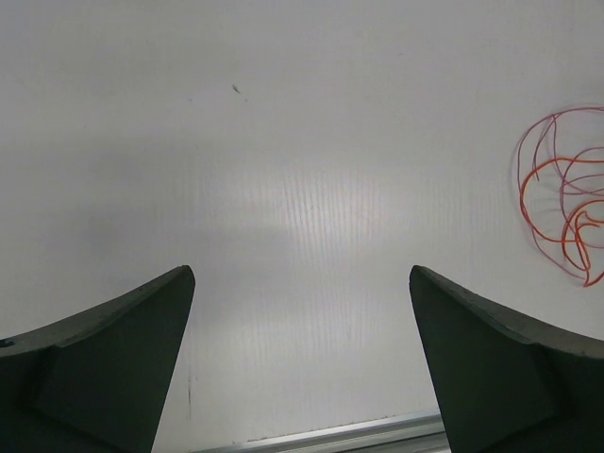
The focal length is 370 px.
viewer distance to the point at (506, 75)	319mm
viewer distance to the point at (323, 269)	294mm
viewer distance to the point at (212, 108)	265mm
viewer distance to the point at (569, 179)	344mm
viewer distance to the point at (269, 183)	279mm
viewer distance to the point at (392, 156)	300mm
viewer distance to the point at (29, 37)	237mm
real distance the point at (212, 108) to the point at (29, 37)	121mm
